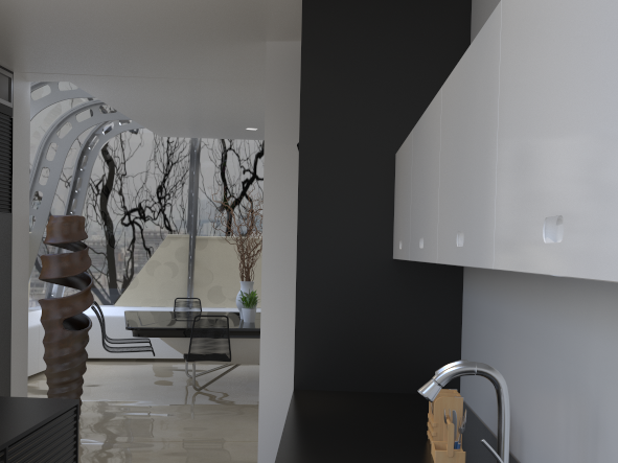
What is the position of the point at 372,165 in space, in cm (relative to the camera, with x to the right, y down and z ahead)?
(31, -32, 463)

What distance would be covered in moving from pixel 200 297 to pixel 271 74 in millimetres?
7320

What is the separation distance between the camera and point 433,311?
4.61 m

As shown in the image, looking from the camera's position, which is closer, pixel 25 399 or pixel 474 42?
pixel 474 42

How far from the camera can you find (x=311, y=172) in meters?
4.64

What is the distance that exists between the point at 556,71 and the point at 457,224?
1.00 m

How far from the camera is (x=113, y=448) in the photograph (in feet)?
22.8

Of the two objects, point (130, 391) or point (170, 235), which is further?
point (170, 235)

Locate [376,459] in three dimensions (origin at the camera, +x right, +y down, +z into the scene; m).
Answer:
(0.23, 0.76, 3.10)

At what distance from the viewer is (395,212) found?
452 cm

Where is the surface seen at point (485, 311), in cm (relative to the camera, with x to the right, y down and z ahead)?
(74, 34, 394)

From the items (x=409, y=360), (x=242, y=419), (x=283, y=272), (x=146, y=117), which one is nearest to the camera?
(x=409, y=360)

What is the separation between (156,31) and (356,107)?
1.79 metres

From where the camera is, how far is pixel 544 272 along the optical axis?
140cm

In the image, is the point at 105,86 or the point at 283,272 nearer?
the point at 283,272

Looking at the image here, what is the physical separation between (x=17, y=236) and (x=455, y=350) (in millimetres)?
4070

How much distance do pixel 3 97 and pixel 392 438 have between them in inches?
193

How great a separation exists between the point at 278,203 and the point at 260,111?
3.20 metres

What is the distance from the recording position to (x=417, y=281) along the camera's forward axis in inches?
182

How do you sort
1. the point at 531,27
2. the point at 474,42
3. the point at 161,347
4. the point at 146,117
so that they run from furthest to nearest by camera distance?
the point at 161,347, the point at 146,117, the point at 474,42, the point at 531,27

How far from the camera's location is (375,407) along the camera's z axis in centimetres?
416

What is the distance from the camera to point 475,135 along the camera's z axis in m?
2.10

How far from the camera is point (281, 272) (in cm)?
605
